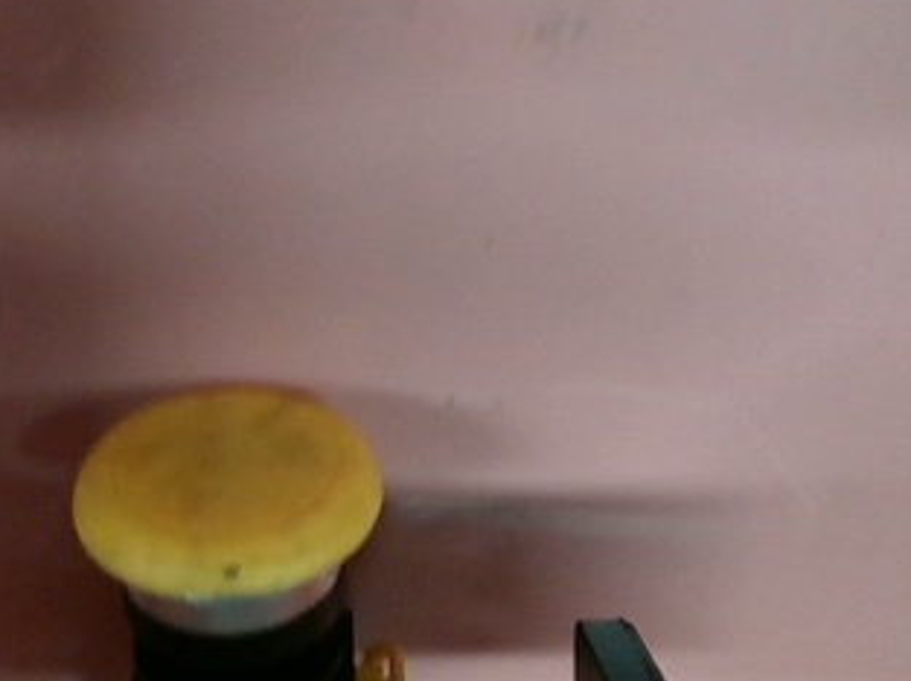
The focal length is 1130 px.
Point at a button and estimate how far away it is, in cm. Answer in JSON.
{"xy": [228, 548], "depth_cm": 13.2}
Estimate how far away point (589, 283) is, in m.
0.156
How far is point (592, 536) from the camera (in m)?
0.170
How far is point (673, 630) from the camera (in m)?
0.176
